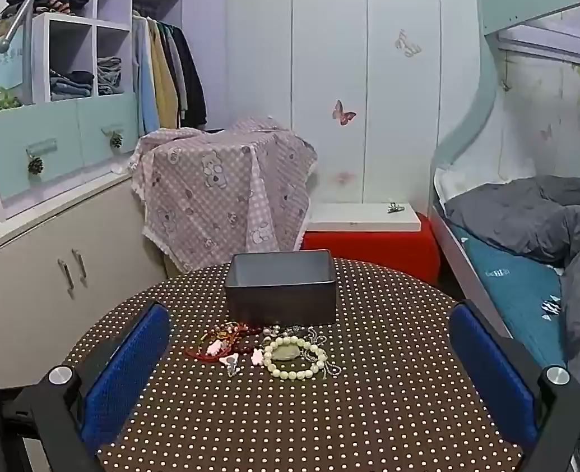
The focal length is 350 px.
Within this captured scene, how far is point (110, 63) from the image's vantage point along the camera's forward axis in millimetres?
1128

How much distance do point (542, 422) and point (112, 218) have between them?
47.41 inches

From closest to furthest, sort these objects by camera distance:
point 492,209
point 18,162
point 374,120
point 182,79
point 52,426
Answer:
point 52,426 < point 18,162 < point 492,209 < point 182,79 < point 374,120

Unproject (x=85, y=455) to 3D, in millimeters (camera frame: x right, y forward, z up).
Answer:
(-39, 47, -42)

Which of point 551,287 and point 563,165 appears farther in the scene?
point 563,165

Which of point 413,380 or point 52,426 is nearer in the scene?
point 52,426

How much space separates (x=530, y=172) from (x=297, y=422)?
1998mm

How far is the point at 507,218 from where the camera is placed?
1.233 metres

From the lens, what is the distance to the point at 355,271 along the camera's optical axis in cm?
58.2

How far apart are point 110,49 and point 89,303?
3.333 ft

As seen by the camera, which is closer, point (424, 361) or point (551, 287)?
point (424, 361)

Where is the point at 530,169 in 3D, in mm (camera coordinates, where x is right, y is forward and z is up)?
(1396, 1636, 362)

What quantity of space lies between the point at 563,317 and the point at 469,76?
1366 millimetres

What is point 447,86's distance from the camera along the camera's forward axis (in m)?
1.567

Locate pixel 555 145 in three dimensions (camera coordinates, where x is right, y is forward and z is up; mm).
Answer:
(1563, 1547, 503)

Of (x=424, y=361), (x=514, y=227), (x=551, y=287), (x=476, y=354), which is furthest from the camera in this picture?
(x=514, y=227)

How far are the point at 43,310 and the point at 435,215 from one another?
69.05 inches

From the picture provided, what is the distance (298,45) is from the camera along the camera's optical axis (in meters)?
1.610

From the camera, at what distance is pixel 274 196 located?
1315mm

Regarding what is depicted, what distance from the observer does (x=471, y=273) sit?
1.145 m

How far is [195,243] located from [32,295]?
66.6 centimetres

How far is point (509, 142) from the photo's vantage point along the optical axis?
161.0cm

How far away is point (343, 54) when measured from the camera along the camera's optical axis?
159.8 centimetres
